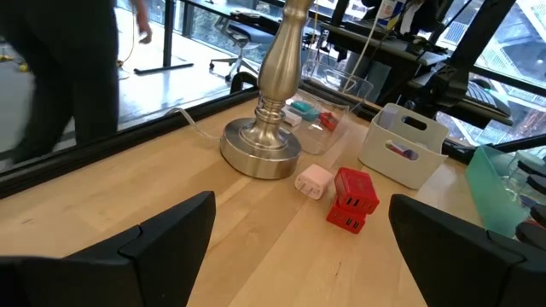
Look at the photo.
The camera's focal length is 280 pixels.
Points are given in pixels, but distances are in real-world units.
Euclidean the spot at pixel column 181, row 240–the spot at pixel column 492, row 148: 715 mm
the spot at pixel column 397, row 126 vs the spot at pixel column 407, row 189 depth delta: 144 mm
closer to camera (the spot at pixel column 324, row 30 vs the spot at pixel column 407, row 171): the spot at pixel column 407, row 171
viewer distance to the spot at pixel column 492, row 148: 591 mm
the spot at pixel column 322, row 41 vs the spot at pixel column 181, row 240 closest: the spot at pixel column 181, row 240
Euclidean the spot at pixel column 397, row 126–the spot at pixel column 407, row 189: 198 mm
